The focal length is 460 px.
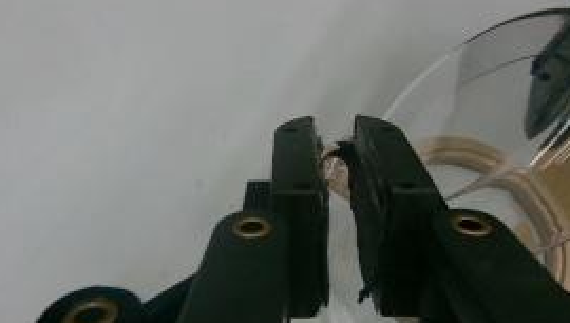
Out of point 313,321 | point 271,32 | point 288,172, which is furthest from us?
point 271,32

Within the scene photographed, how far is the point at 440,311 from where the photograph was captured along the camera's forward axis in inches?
3.02

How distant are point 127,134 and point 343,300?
0.504 ft

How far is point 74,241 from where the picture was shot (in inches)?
9.18

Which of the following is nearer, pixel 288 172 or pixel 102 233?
pixel 288 172

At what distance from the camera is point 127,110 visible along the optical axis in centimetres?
27.7

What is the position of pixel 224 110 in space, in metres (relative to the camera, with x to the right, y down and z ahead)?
(-0.037, -0.031, 0.287)

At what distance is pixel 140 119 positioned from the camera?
27.5 centimetres

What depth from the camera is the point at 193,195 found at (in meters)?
0.255

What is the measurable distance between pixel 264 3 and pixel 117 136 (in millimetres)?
152

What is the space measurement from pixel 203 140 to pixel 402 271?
0.674 ft

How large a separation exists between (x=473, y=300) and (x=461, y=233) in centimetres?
1.5

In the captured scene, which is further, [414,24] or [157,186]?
[414,24]

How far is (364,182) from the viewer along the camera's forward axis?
10.0 cm

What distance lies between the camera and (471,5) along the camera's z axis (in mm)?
379

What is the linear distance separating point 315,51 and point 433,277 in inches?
10.44

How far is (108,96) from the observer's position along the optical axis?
28.0 cm

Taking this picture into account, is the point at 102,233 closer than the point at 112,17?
Yes

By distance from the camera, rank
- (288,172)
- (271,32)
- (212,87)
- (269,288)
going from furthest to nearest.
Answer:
(271,32), (212,87), (288,172), (269,288)

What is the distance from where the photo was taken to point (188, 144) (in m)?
0.271

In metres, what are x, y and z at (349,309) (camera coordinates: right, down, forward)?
(0.033, 0.077, 0.236)

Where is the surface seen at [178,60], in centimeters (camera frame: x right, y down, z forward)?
(-6.9, -6.6, 30.2)

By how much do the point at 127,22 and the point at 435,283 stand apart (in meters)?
0.293
